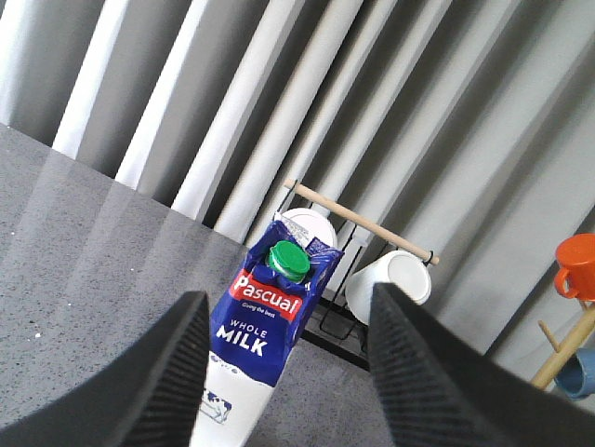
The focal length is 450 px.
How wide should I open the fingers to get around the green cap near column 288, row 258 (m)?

0.031 m

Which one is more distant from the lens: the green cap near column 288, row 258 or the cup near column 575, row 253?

The cup

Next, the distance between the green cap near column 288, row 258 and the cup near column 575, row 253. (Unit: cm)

50.7 cm

